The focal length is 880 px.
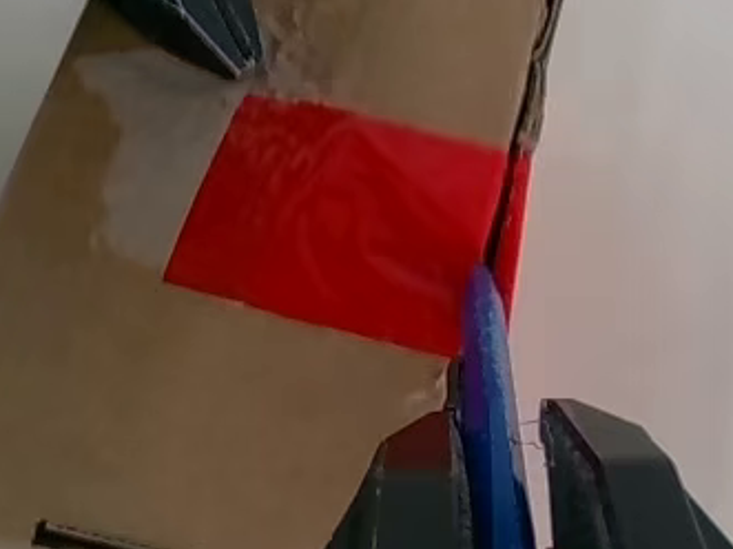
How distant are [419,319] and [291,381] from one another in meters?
0.025

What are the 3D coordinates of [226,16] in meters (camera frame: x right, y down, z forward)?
(-0.026, -0.048, 0.172)

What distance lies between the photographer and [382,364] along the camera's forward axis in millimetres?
147

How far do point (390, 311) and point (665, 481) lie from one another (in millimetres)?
87

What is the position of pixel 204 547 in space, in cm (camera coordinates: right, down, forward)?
(-2.5, 4.2, 13.2)

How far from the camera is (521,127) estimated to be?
173mm

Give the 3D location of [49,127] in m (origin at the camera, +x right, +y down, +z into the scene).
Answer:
(-0.057, -0.026, 0.167)

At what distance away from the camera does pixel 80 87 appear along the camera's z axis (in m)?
0.171

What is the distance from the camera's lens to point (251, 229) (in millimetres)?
160

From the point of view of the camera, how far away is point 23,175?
16.2 cm

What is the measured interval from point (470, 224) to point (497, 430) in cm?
7.6

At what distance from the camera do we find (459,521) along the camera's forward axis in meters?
0.069

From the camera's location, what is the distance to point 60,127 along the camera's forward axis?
0.548 ft

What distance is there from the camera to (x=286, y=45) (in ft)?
0.585

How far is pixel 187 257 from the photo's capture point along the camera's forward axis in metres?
0.156
